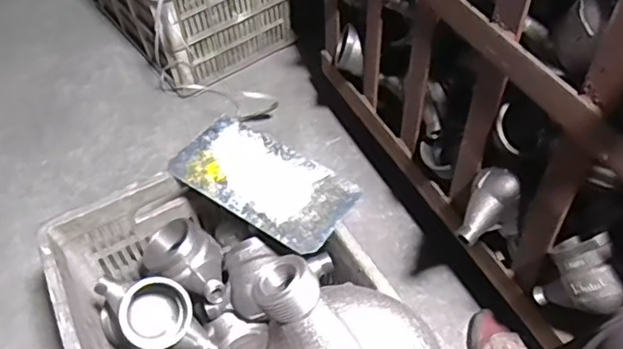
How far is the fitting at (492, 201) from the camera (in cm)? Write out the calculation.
Edge pixels: (507, 169), (464, 243)
True span ≈ 10.9 cm
Span in the image = √((507 - 464)² + (243 - 169)²) = 86 px
Focal length ≈ 580 px
Depth = focal length · true span / span in the image = 580 · 10.9 / 86 = 73.5 cm
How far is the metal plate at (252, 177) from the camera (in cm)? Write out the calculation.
Edge pixels: (193, 139), (336, 226)
True span ≈ 21.4 cm
Span in the image = √((336 - 193)² + (226 - 139)²) = 167 px
Depth = focal length · true span / span in the image = 580 · 21.4 / 167 = 74.3 cm
